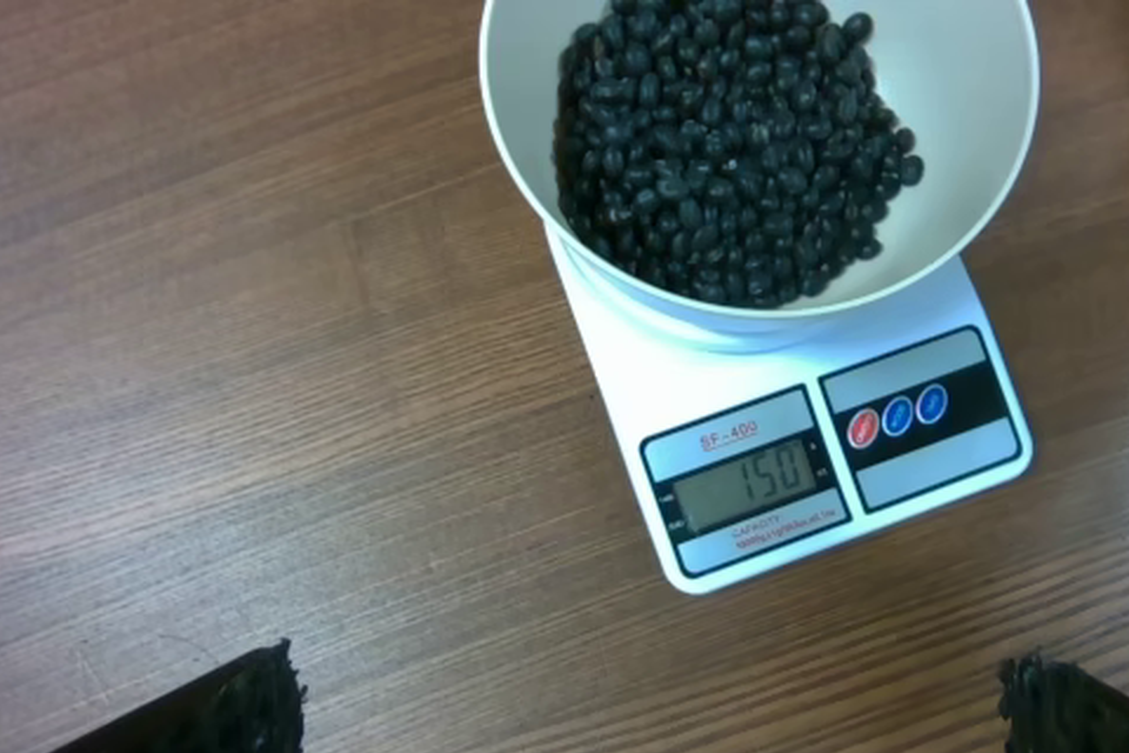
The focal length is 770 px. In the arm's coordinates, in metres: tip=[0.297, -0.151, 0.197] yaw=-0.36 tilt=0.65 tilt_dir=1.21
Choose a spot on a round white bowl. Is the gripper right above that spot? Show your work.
Round white bowl: at (949, 45)
Going straight down, the gripper lands at: (666, 616)
Gap right in the image ≈ 0.095 m
Gap up in the image ≈ 0.196 m
Image right, in the arm's axes = (cos(yaw), sin(yaw)) = (cos(-0.36), sin(-0.36)) = (0.936, -0.352)
Image up, in the arm's axes = (-sin(yaw), cos(yaw)) = (0.352, 0.936)
Move = gap right * image right + gap up * image up = 0.095 * (0.936, -0.352) + 0.196 * (0.352, 0.936) = (0.158, 0.150) m
New position = tip + move = (0.297, -0.151) + (0.158, 0.150) = (0.455, -0.001) m
Distance to move = sqrt(0.158^2 + 0.150^2) = 0.218 m
Lined up (within 0.02 m)? 0.218 >= 0.02, so no
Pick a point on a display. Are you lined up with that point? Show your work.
Display: at (725, 492)
Going straight down, the gripper lands at: (666, 616)
Gap right in the image ≈ 0.022 m
Gap up in the image ≈ 0.047 m
Image right, in the arm's axes = (cos(yaw), sin(yaw)) = (cos(-0.36), sin(-0.36)) = (0.936, -0.352)
Image up, in the arm's axes = (-sin(yaw), cos(yaw)) = (0.352, 0.936)
Move = gap right * image right + gap up * image up = 0.022 * (0.936, -0.352) + 0.047 * (0.352, 0.936) = (0.037, 0.036) m
New position = tip + move = (0.297, -0.151) + (0.037, 0.036) = (0.334, -0.115) m
Distance to move = sqrt(0.037^2 + 0.036^2) = 0.052 m
Lined up (within 0.02 m)? 0.052 >= 0.02, so no
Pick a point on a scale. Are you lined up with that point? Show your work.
Scale: at (814, 431)
Going straight down, the gripper lands at: (666, 616)
Gap right in the image ≈ 0.056 m
Gap up in the image ≈ 0.070 m
Image right, in the arm's axes = (cos(yaw), sin(yaw)) = (cos(-0.36), sin(-0.36)) = (0.936, -0.352)
Image up, in the arm's axes = (-sin(yaw), cos(yaw)) = (0.352, 0.936)
Move = gap right * image right + gap up * image up = 0.056 * (0.936, -0.352) + 0.070 * (0.352, 0.936) = (0.077, 0.046) m
New position = tip + move = (0.297, -0.151) + (0.077, 0.046) = (0.374, -0.105) m
Distance to move = sqrt(0.077^2 + 0.046^2) = 0.090 m
Lined up (within 0.02 m)? 0.090 >= 0.02, so no
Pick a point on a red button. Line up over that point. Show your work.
Red button: at (866, 422)
Going straight down, the gripper lands at: (666, 616)
Gap right in the image ≈ 0.076 m
Gap up in the image ≈ 0.074 m
Image right, in the arm's axes = (cos(yaw), sin(yaw)) = (cos(-0.36), sin(-0.36)) = (0.936, -0.352)
Image up, in the arm's axes = (-sin(yaw), cos(yaw)) = (0.352, 0.936)
Move = gap right * image right + gap up * image up = 0.076 * (0.936, -0.352) + 0.074 * (0.352, 0.936) = (0.097, 0.043) m
New position = tip + move = (0.297, -0.151) + (0.097, 0.043) = (0.394, -0.108) m
Distance to move = sqrt(0.097^2 + 0.043^2) = 0.106 m
Lined up before the move (within 0.02 m)? 0.106 >= 0.02, so no
